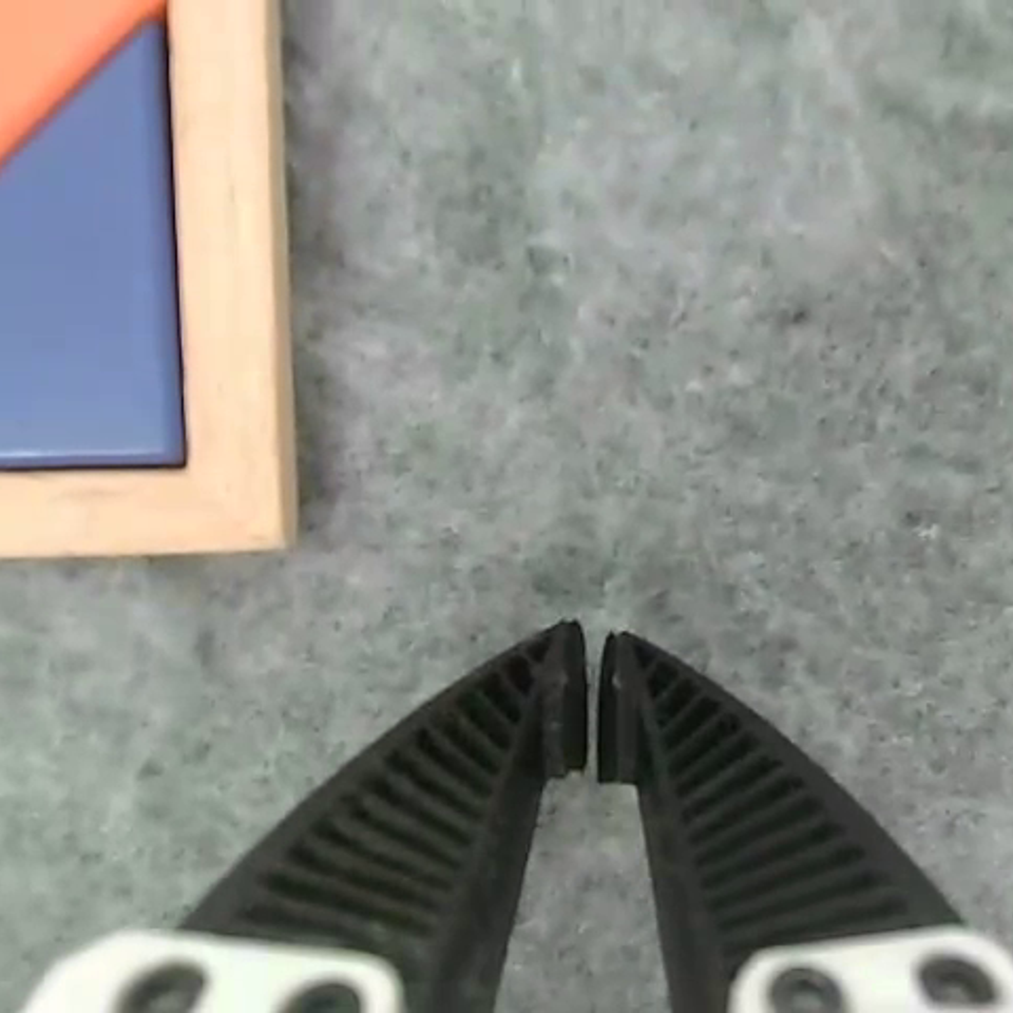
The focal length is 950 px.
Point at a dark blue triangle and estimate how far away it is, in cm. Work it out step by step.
Pixel: (70, 231)
Edges: (65, 102), (75, 465)
Size in pixels = sqrt((75 - 65)^2 + (465 - 102)^2) = 363 px
Real size ≈ 4.1 cm
Depth = focal length * real size / size in pixels = 950 * 4.1 / 363 = 10.7 cm
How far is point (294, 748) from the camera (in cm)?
12.3
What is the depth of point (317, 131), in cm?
11.6
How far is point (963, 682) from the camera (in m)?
0.14
